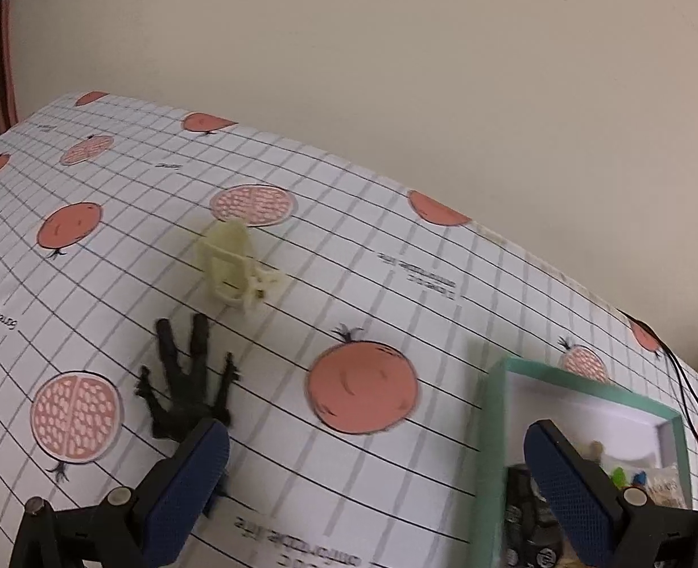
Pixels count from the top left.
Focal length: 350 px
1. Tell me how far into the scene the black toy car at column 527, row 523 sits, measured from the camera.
0.134 m
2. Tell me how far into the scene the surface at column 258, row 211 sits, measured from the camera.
0.284 m
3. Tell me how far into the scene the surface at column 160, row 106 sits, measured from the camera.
0.388 m
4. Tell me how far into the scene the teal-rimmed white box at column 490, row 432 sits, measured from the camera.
0.181 m
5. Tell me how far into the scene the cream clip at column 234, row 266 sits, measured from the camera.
0.189 m
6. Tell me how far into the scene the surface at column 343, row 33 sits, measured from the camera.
0.317 m
